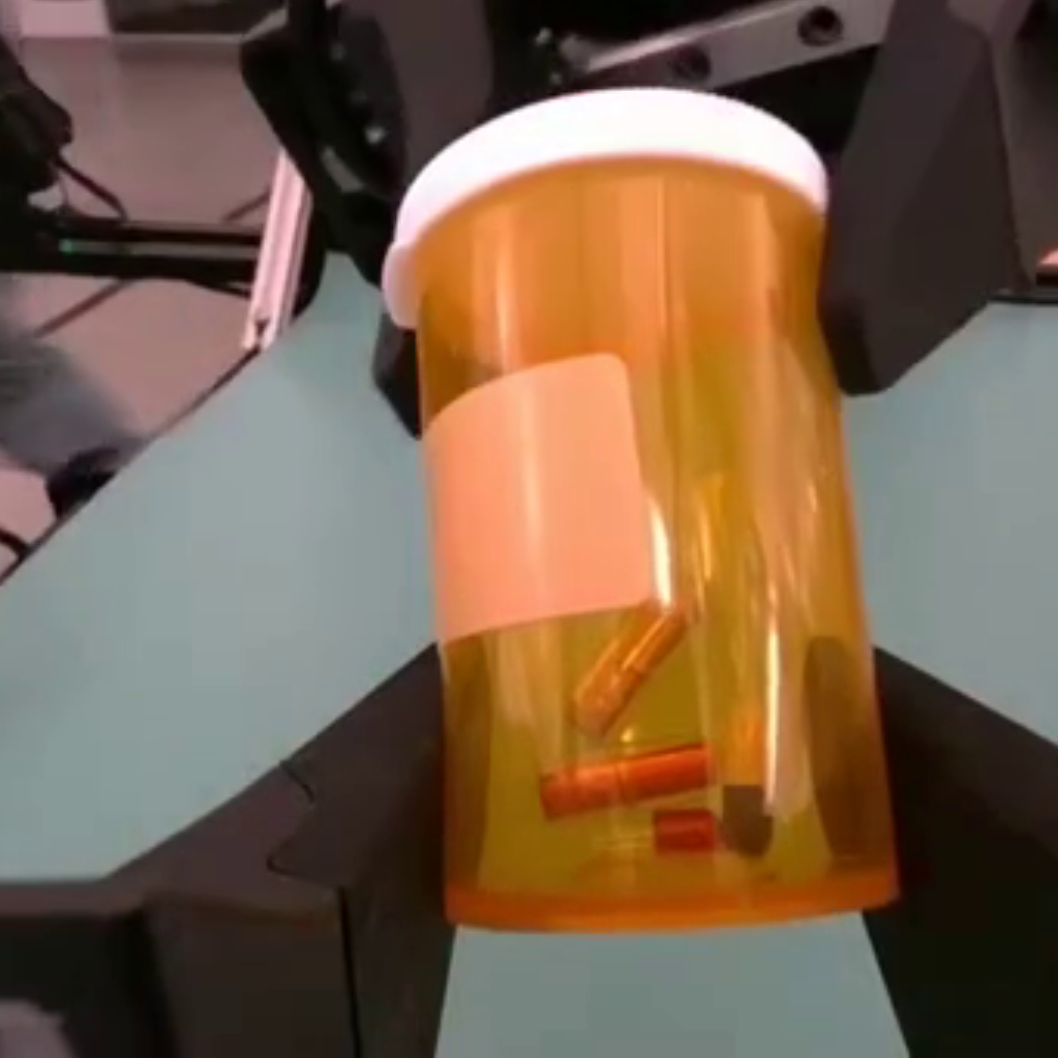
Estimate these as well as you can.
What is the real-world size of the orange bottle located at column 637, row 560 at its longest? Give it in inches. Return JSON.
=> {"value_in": 3}
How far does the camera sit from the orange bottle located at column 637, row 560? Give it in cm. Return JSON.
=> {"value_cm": 8}
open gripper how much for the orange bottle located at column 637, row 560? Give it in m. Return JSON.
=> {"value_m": 0.04}
